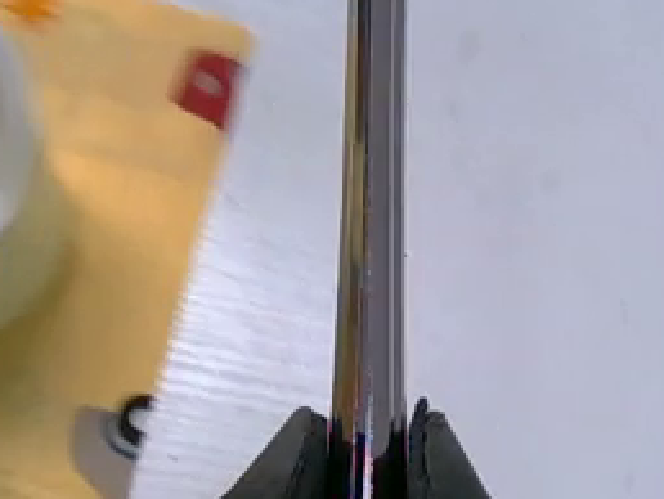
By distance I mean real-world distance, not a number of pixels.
Point 271,482 and point 472,50 are 29.3 cm apart.
Between point 271,482 and point 325,91, the one closer to the camera is point 271,482.
The distance between the camera and point 420,42 comes out to 38.2 cm.
The camera depth at point 472,50 is 38.4 cm.
The camera depth at point 235,119 is 36.6 cm.
